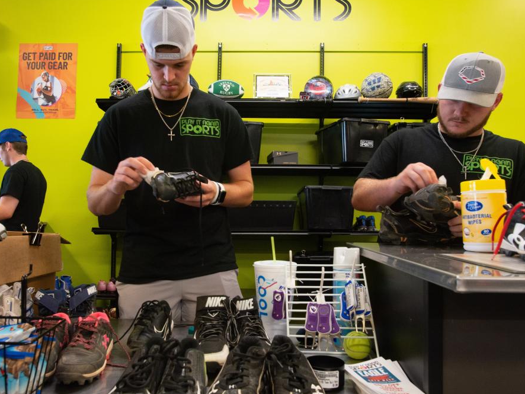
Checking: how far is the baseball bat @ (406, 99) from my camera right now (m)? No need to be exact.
approximately 3.79 m

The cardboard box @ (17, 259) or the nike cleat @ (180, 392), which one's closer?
the nike cleat

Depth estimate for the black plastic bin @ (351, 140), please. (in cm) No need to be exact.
approximately 370 cm

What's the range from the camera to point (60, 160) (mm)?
approximately 4394 mm

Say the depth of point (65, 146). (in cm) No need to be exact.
approximately 441 cm

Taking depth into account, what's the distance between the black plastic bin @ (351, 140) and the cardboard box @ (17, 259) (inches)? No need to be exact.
approximately 90 in

